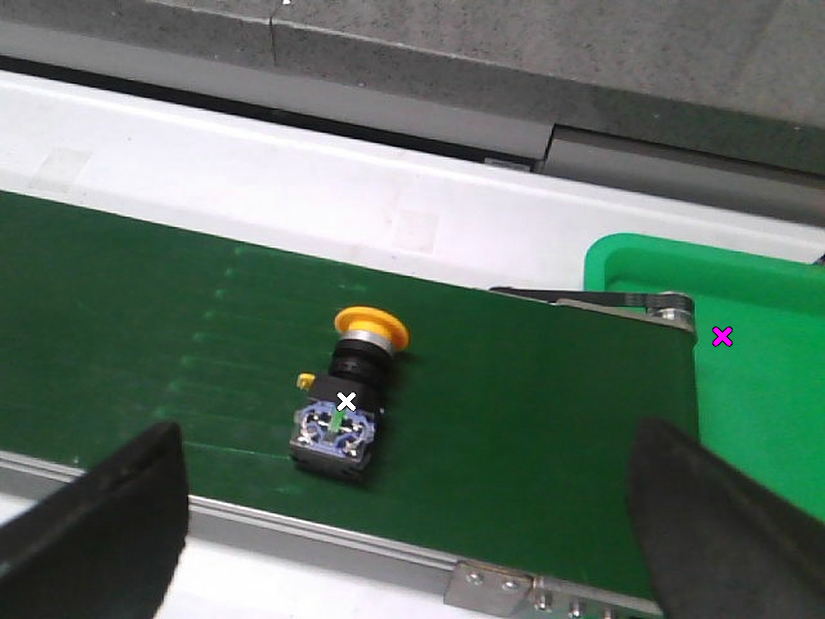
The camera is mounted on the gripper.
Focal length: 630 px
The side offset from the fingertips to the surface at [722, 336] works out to 208 millimeters right.
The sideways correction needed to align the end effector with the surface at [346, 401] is 32 millimeters left.
